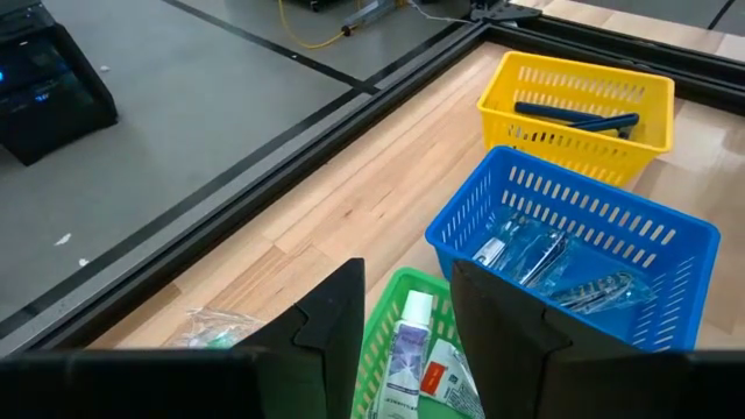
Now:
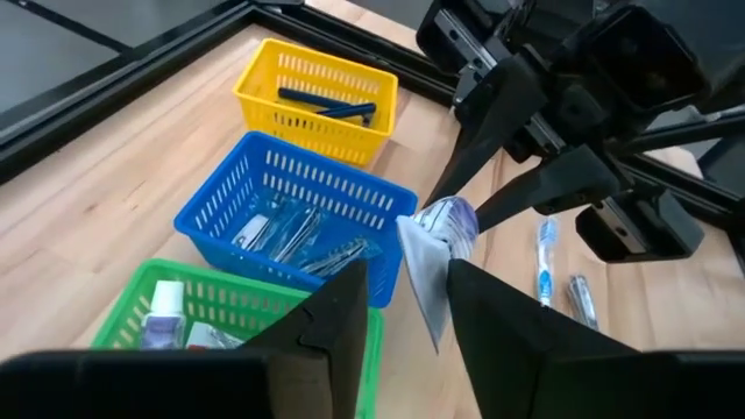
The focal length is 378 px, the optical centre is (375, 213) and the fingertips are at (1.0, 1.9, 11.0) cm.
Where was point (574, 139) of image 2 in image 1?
out of view
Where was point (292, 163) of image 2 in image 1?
[540, 181]
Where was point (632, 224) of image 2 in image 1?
out of view
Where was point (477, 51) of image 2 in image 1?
out of view
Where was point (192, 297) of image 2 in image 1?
[436, 312]
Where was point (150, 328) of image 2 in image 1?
[402, 336]
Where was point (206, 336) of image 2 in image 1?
[448, 356]
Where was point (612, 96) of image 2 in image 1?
out of view
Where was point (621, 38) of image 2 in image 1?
out of view
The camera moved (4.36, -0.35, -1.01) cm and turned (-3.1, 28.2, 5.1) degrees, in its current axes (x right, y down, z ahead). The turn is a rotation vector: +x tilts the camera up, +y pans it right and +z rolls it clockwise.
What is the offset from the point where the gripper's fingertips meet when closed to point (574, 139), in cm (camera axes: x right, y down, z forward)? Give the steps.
Same point in image 1: out of view, so can't triangulate
Depth ≈ 19.4 cm
Right of the camera = (x − centre x) × depth / focal length = (574 − 375) × 19.4 / 378 = 10.2 cm
Down from the camera = (y − centre y) × depth / focal length = (139 − 213) × 19.4 / 378 = -3.8 cm
From the fingertips = (right, down, depth) − fingertips = (10.2, -3.8, 19.4) − (1.0, 1.9, 11.0) = (9.2, -5.7, 8.4) cm
If I closed now, would that point be between the fingertips? no
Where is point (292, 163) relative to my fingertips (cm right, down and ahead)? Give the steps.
Same point in image 1: (540, 181)
Lens distortion: small
Corrected for the turn = (540, 181) rotated by (3.1, -28.2, -5.1) degrees = (341, 158)
Parallax in x = 341 − 292 = 49 px
Pixels from centre = 341 − 375 = -34 px
Depth = (focal length × move right − pixels from centre × move ahead) / parallax = (378 × 4.36 − (-34) × (-1.01)) / 49 = (1648.08 − 34.34) / 49 = 1613.74 / 49 = 32.9 cm
Right of the camera = (x − centre x) × depth / focal length = (292 − 375) × 32.9 / 378 = -7.2 cm
Down from the camera = (y − centre y) × depth / focal length = (163 − 213) × 32.9 / 378 = -4.4 cm
From the fingertips = (right, down, depth) − fingertips = (-7.2, -4.4, 32.9) − (1.0, 1.9, 11.0) = (-8.2, -6.3, 21.9) cm
If I closed now, would that point be between the fingertips? no
